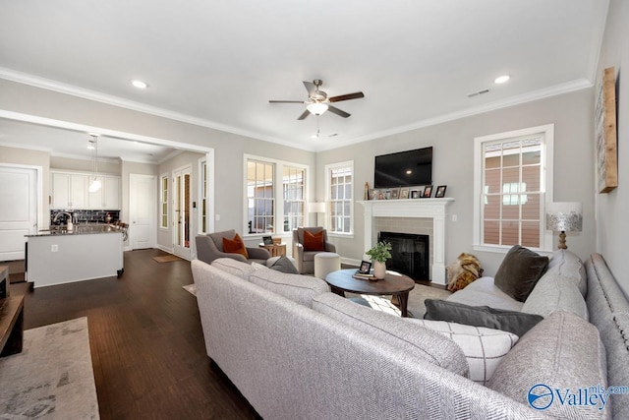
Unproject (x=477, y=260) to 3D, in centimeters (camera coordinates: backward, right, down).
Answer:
(-409, 252, 78)

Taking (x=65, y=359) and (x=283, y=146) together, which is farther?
(x=283, y=146)

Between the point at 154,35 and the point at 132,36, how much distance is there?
8.6 inches

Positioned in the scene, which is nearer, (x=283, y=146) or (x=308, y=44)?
(x=308, y=44)

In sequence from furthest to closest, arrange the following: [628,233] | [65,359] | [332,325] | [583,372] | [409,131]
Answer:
[409,131]
[65,359]
[628,233]
[332,325]
[583,372]

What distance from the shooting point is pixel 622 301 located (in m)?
1.18

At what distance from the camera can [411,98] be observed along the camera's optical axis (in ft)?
12.5

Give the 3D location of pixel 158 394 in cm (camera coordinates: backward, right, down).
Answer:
(-177, -104, 124)

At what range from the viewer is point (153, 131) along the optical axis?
414cm

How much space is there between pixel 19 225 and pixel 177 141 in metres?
5.04

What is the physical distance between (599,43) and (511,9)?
1170 mm

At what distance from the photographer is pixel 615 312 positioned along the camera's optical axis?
106 centimetres

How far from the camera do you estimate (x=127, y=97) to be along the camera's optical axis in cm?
376

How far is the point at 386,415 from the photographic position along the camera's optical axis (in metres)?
0.77

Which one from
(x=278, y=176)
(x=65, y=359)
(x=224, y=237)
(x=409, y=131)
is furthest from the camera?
(x=278, y=176)

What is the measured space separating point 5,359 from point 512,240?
5730 mm

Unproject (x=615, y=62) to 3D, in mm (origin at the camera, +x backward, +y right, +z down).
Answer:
(-1764, 2009, -983)

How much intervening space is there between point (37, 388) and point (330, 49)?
3.60 meters

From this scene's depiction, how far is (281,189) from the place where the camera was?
19.8 feet

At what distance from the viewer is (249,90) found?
3.52 metres

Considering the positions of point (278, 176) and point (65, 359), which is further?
point (278, 176)

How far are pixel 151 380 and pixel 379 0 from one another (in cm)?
331

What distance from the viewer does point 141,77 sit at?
126 inches
